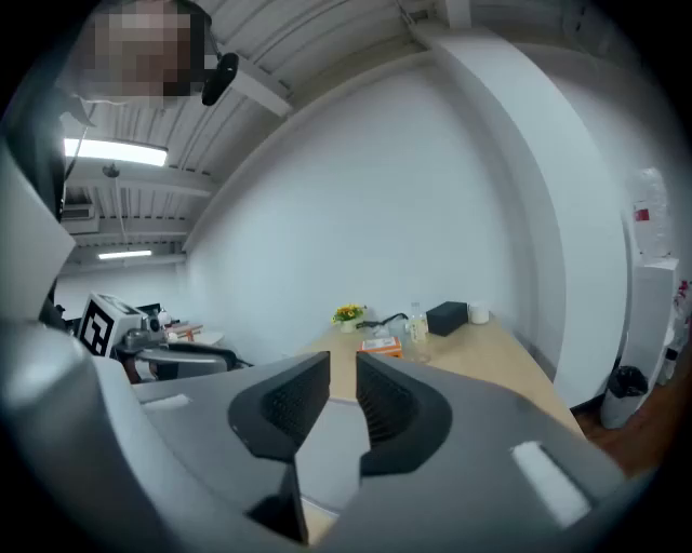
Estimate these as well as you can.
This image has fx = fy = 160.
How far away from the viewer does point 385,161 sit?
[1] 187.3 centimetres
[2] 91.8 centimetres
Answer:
[2]
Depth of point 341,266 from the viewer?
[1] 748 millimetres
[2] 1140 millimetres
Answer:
[2]
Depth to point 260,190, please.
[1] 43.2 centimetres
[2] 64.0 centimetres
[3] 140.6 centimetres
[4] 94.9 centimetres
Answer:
[3]
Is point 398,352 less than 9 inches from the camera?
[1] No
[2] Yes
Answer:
[1]
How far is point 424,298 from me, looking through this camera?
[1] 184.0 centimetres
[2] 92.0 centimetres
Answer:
[2]
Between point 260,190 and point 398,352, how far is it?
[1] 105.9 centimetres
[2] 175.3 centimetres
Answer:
[2]
